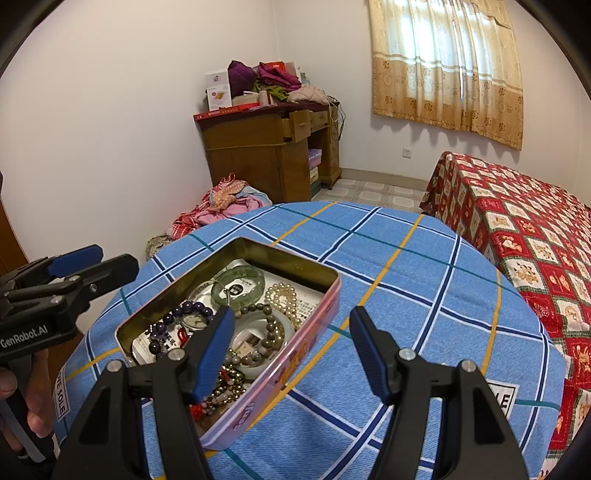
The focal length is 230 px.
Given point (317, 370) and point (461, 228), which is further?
point (461, 228)

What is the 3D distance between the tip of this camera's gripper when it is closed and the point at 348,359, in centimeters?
9.8

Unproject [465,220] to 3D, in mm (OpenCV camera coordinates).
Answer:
(566, -101, 559)

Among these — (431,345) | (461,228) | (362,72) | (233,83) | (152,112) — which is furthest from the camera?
(362,72)

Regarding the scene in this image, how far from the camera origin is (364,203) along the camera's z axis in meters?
1.725

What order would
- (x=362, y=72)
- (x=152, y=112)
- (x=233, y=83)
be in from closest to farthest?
(x=152, y=112), (x=233, y=83), (x=362, y=72)

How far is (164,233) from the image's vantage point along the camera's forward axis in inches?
45.17

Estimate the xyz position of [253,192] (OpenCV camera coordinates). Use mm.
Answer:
(-197, -339, 1251)

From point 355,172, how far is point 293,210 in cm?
194.8

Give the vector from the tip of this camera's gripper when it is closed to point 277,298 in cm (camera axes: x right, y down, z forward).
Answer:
(-1.3, 1.5, 11.9)

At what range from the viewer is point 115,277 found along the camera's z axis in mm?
106

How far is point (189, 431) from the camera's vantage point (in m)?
0.043

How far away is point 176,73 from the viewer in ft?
2.857

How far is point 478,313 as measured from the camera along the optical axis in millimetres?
178

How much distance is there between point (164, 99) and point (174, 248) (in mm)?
1111

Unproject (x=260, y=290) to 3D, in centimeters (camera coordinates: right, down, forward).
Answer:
(-3.2, 4.4, 25.5)

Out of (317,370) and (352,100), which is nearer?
(317,370)

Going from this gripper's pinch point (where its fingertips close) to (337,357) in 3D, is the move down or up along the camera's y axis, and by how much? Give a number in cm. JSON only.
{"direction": "down", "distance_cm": 6.1}

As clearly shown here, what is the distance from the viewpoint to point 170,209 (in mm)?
1179

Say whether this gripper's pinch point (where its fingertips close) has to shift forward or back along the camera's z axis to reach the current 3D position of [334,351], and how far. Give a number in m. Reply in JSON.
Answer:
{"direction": "forward", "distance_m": 0.066}

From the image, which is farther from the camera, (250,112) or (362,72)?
(362,72)

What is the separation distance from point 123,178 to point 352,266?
113.1cm

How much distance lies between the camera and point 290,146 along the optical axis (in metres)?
1.131

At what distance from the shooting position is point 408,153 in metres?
1.734

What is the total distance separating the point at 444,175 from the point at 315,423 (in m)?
1.221

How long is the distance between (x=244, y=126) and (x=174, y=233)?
687 mm

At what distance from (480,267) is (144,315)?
0.423m
